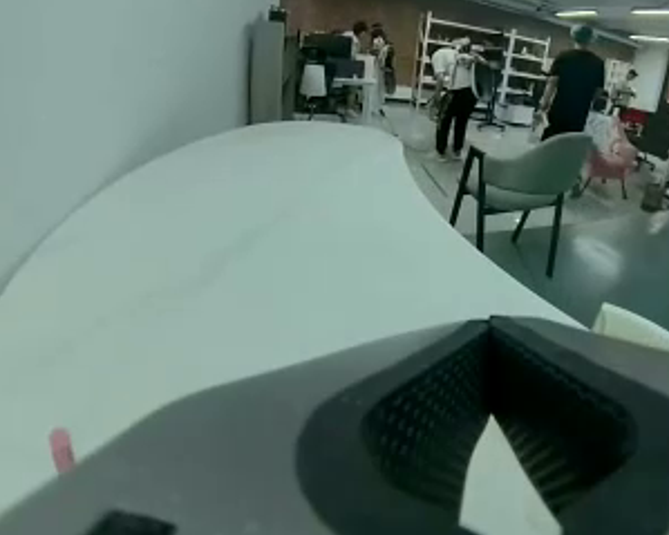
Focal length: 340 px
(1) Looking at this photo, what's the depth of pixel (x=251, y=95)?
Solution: 1.469 meters.
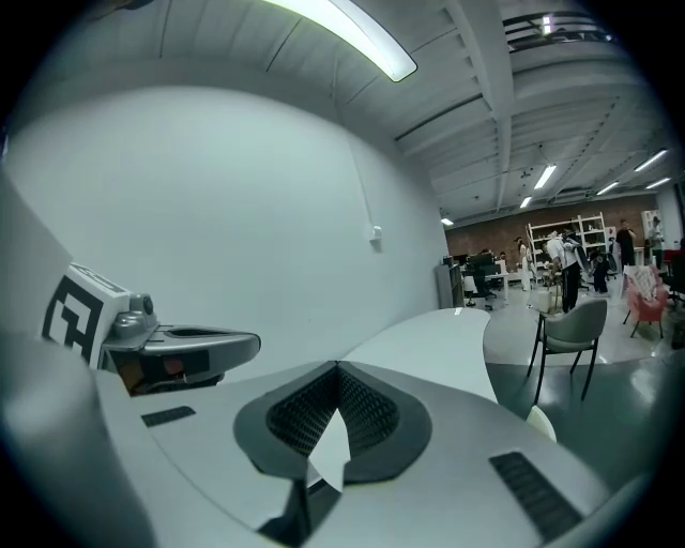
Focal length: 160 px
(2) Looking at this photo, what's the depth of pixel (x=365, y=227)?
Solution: 0.913 meters.
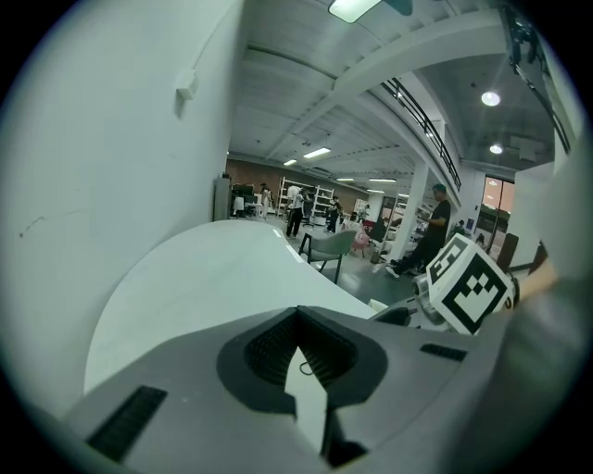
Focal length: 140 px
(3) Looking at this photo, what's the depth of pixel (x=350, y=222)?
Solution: 3.890 meters.
